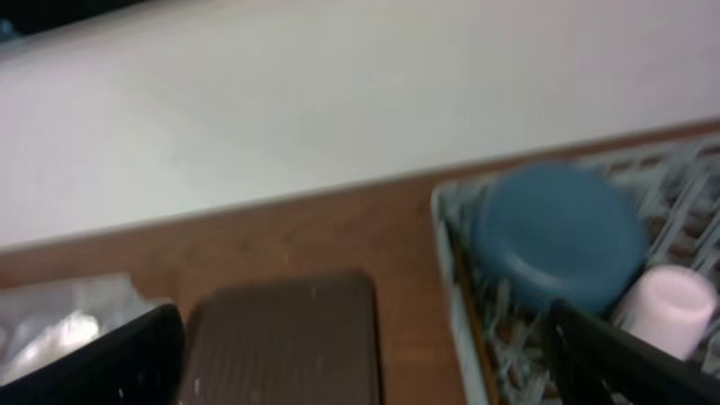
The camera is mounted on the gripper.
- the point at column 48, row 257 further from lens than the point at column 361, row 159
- yes
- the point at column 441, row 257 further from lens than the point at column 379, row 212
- no
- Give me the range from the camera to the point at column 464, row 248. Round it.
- 53 centimeters
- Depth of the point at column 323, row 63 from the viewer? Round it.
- 55 centimeters
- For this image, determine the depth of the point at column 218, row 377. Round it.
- 51 centimeters
